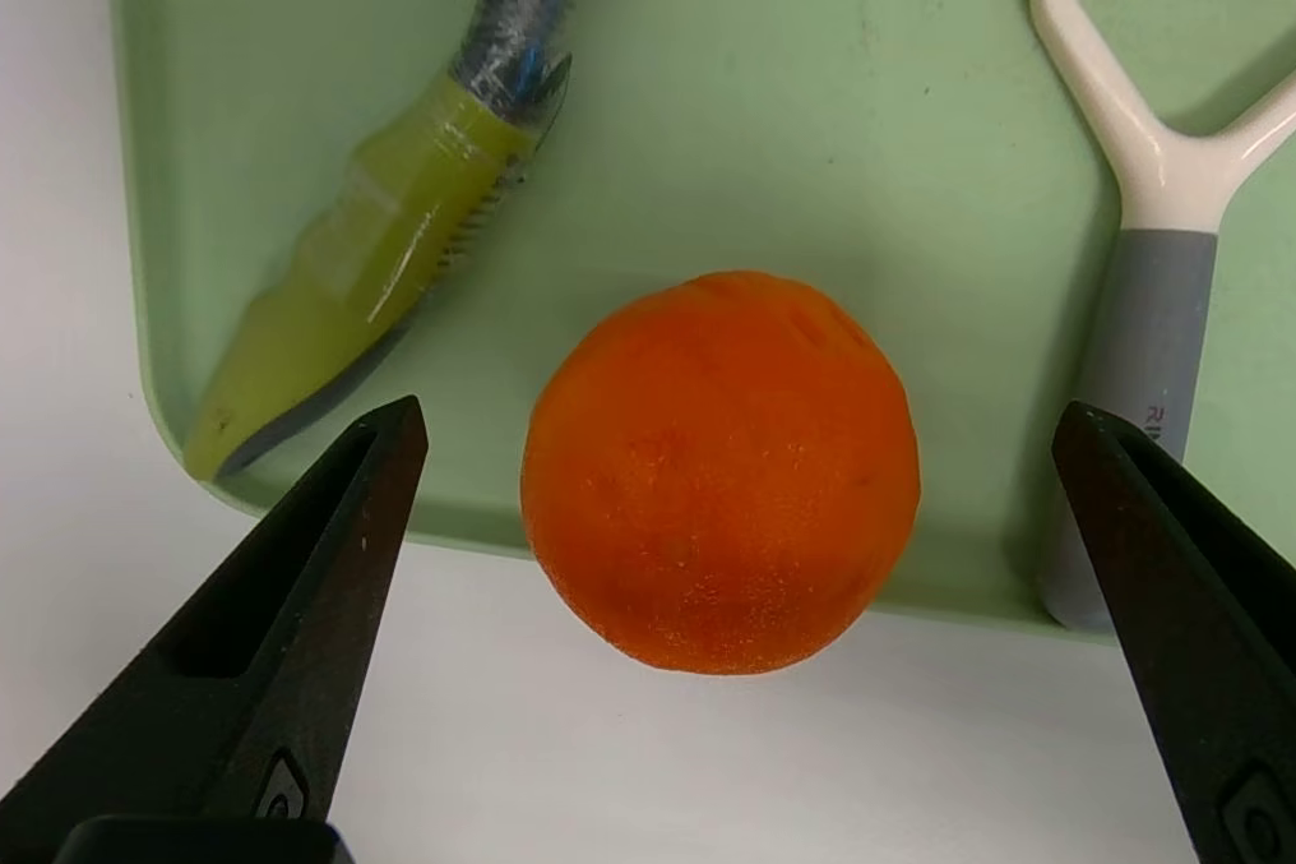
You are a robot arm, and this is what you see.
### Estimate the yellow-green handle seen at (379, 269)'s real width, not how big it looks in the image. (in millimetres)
About 29 millimetres across.

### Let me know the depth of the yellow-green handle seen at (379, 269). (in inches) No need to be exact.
The depth is 7 inches.

